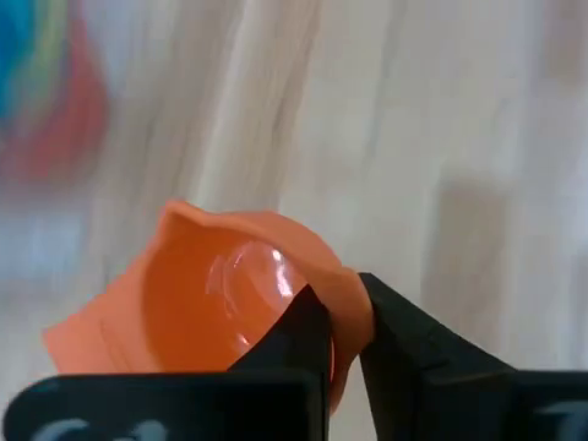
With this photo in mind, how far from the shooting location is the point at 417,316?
0.08 meters

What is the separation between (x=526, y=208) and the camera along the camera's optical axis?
22.3 centimetres

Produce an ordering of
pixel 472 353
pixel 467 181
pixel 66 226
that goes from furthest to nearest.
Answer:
pixel 467 181
pixel 66 226
pixel 472 353

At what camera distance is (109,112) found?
21.3 centimetres

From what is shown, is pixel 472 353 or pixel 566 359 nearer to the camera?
pixel 472 353

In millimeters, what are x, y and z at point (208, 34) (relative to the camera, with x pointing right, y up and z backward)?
(-48, 104, -225)

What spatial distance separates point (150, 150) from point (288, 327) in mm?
168

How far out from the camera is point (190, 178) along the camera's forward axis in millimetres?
211

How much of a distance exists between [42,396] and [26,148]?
0.21 m

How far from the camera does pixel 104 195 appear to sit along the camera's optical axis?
20.6cm

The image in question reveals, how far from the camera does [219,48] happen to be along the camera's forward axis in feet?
0.73

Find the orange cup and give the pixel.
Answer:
(218, 300)

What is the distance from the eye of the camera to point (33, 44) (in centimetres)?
21.5

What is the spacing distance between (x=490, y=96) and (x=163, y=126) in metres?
0.19

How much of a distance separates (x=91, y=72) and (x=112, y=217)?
3.15 inches

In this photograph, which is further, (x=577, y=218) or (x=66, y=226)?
(x=577, y=218)

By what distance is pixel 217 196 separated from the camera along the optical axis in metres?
0.21

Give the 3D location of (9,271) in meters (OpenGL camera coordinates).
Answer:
(-0.140, -0.025, -0.197)
